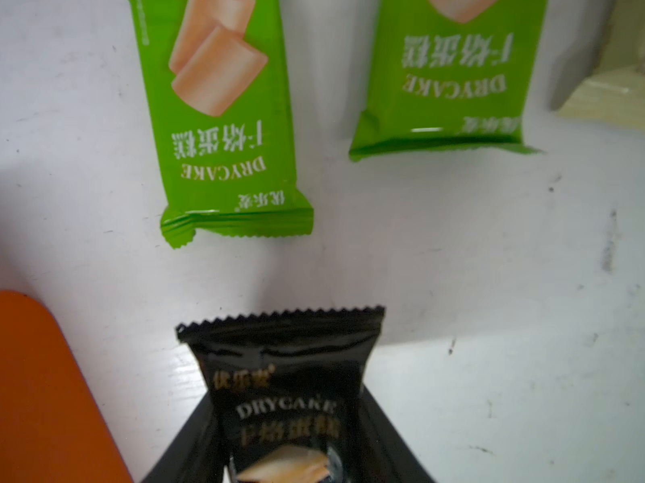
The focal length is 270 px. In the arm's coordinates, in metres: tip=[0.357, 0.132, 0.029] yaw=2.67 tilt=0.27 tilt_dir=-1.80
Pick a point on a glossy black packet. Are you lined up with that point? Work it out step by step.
Glossy black packet: at (286, 389)
Spot straight below the gripper: (285, 393)
Error right in the picture: about 0.002 m
Error up in the picture: about 0.020 m
Picture right, in the arm's axes = (cos(yaw), sin(yaw)) = (cos(2.67), sin(2.67)) = (-0.891, 0.454)
Picture up, in the arm's axes = (-sin(yaw), cos(yaw)) = (-0.454, -0.891)
Move = error right * picture right + error up * picture up = 0.002 * (-0.891, 0.454) + 0.020 * (-0.454, -0.891) = (-0.011, -0.017) m
Goal = tip + move = (0.357, 0.132) + (-0.011, -0.017) = (0.346, 0.115) m
Distance to move = sqrt((-0.011)^2 + (-0.017)^2) = 0.02025 m
Lined up (within 0.02 m)? 0.02025 >= 0.02, so no
